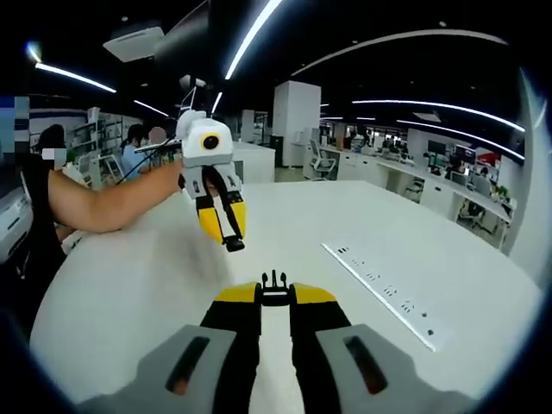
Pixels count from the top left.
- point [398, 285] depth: 22.9 cm
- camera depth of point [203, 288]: 22.7 cm
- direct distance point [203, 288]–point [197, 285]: 1.1 cm
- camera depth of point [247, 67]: 352.7 cm
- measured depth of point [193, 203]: 51.0 cm
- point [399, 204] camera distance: 59.4 cm
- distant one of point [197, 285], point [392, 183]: Point [392, 183]
